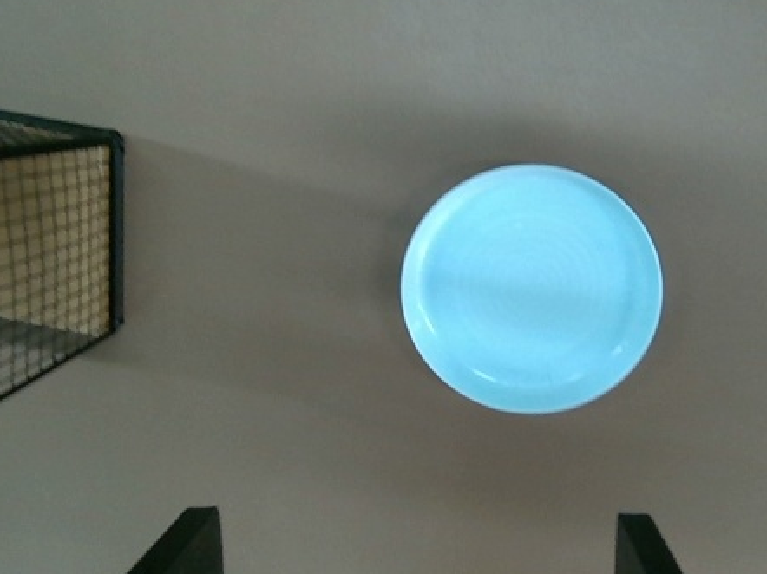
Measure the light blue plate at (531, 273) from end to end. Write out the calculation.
Real size ≈ 18.4 cm
Endpoints: (401, 289), (662, 289)
Apparent size = 662 − 401 = 261 px
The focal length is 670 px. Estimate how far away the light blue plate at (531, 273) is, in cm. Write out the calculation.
Depth = focal length × real size / apparent size = 670 × 18.4 / 261 = 47.2 cm
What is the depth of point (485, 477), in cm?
54.6
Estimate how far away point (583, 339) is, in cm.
49.9
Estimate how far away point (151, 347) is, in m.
0.539
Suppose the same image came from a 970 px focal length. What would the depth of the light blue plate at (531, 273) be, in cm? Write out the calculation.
Depth = focal length × real size / apparent size = 970 × 18.4 / 261 = 68.4 cm
